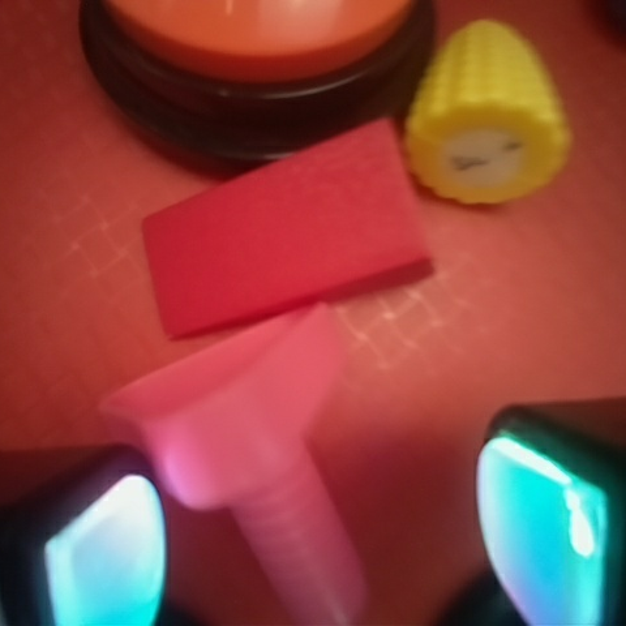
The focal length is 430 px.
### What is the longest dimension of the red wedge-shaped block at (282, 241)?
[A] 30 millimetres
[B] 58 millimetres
[B]

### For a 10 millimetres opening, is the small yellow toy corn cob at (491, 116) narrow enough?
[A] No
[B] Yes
[A]

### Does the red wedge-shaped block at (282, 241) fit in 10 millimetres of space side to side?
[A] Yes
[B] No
[B]

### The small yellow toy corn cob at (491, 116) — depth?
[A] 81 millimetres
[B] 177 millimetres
[A]

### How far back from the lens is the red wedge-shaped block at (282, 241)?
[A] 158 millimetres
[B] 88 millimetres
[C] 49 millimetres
[B]

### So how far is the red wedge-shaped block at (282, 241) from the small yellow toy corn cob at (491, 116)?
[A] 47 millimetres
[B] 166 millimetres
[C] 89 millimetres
[A]

